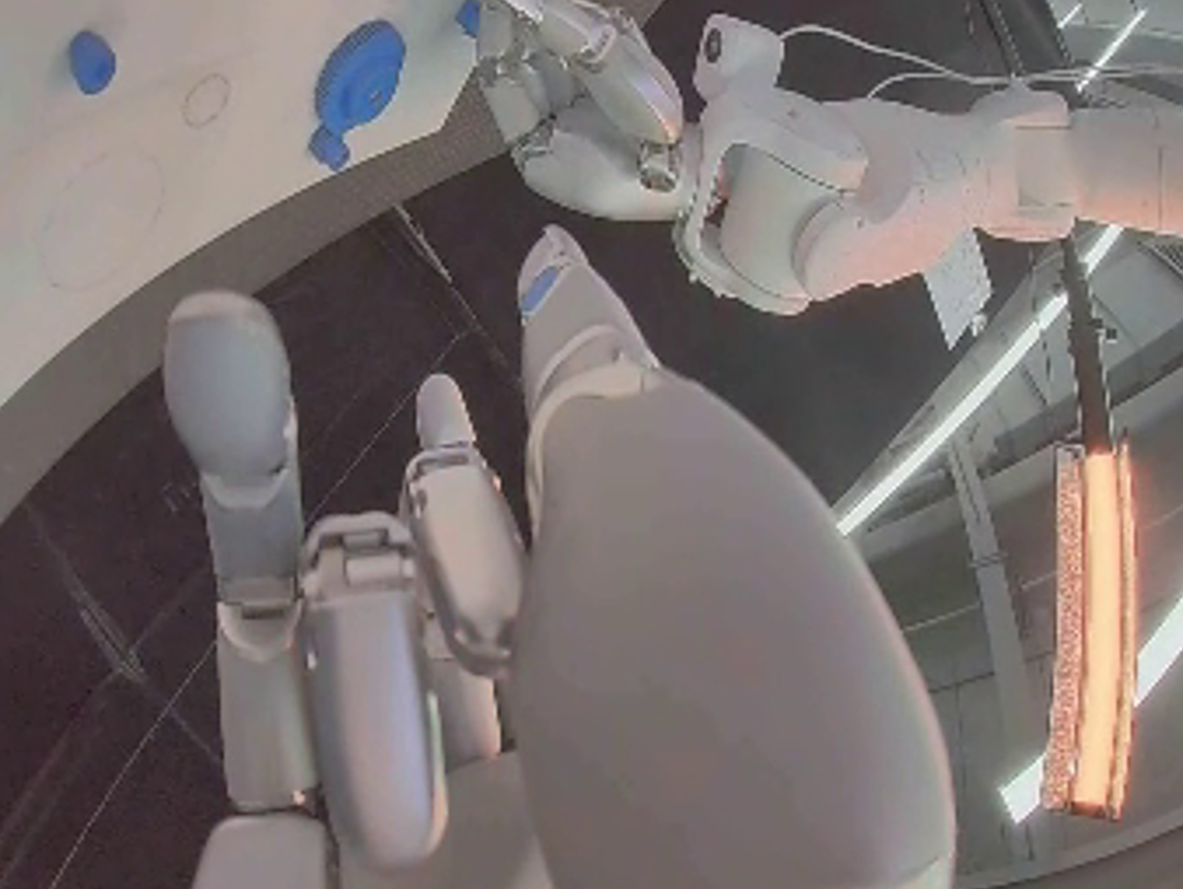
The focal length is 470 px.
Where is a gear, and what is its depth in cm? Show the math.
Location: (355, 85)
Opposite edges: (332, 134), (387, 24)
Apparent span = √((387 - 332)² + (134 - 24)²) = 123 px
Real span ≈ 6.1 cm
Depth = focal length · real span / apparent span = 470 · 6.1 / 123 = 23.3 cm
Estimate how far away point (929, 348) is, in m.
1.046
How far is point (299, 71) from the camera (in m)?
0.190
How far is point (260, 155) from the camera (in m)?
0.212
